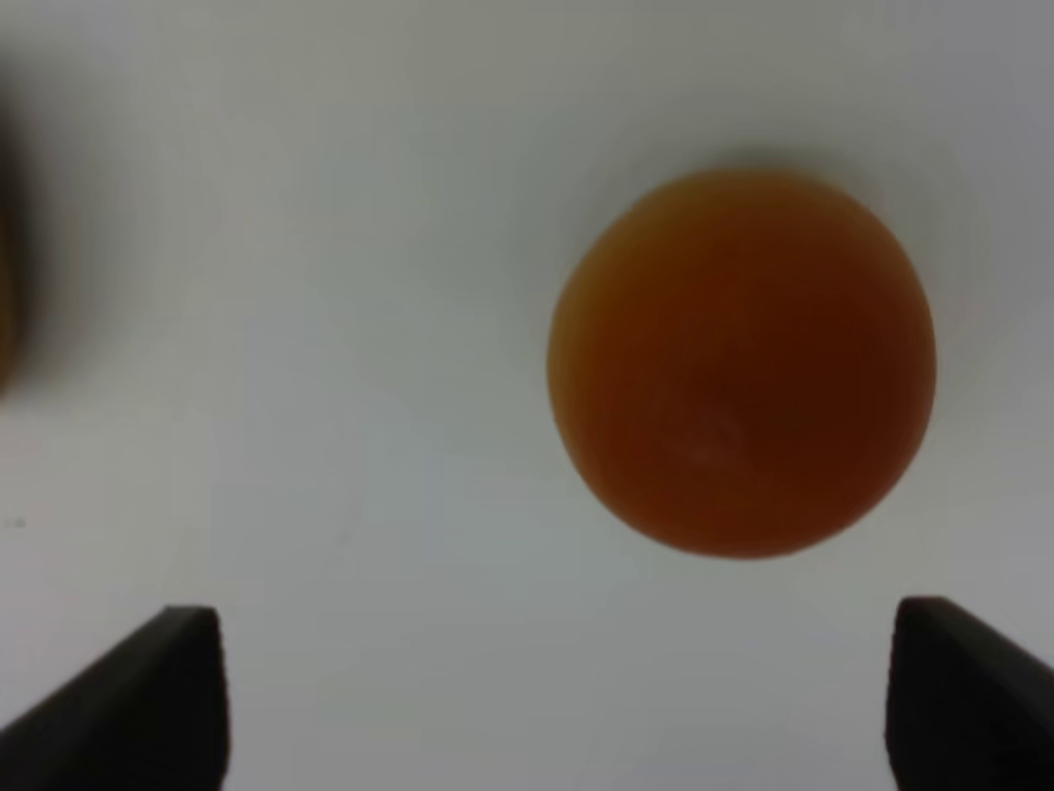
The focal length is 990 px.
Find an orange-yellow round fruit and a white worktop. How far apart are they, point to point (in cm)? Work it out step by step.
Orange-yellow round fruit: pixel (740, 361), depth ~ 16.3 cm
White worktop: pixel (330, 198), depth ~ 20.4 cm
Gap in the image plane ~ 8.3 cm
Depth gap = 20.4 - 16.3 = 4.1 cm
Distance = sqrt(gap in the image plane**2 + depth gap**2) = sqrt(8.3**2 + 4.1**2) = 9.3 cm
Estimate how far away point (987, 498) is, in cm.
21.2
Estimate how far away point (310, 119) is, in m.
0.199
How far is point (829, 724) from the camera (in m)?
0.233
